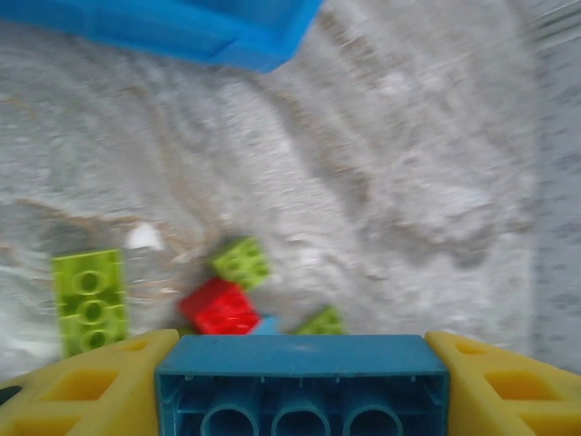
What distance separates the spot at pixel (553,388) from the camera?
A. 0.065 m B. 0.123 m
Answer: A.
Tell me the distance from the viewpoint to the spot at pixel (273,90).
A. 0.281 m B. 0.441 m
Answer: A.
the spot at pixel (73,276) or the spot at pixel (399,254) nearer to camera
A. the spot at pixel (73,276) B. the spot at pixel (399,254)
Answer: A.
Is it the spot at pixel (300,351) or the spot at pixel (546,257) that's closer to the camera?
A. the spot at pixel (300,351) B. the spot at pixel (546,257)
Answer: A.
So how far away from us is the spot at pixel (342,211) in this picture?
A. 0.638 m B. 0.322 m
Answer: B.
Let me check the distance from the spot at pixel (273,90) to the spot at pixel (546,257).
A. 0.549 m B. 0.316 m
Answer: A.
